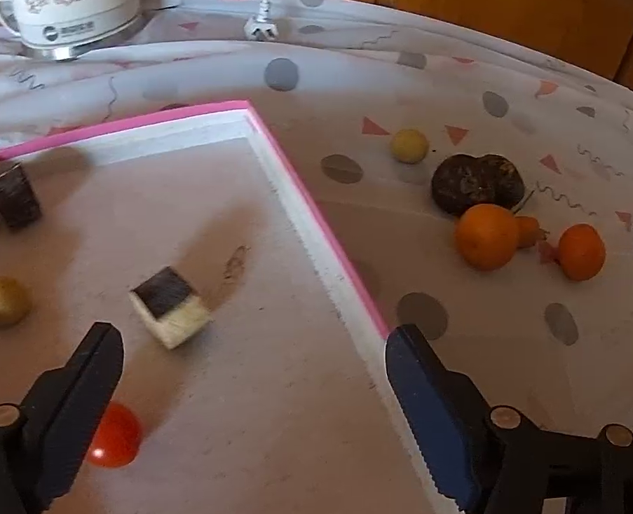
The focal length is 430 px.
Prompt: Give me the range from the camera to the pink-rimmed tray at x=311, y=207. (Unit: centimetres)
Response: ~22.3 centimetres

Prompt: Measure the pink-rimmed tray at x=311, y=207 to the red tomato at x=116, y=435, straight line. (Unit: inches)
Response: ~5.7 inches

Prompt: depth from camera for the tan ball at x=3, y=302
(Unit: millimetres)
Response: ~166 millimetres

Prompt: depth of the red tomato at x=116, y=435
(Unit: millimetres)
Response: ~143 millimetres

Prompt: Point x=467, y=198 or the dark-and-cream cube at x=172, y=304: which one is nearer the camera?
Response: the dark-and-cream cube at x=172, y=304

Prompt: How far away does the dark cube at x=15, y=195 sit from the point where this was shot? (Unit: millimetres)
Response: ~203 millimetres

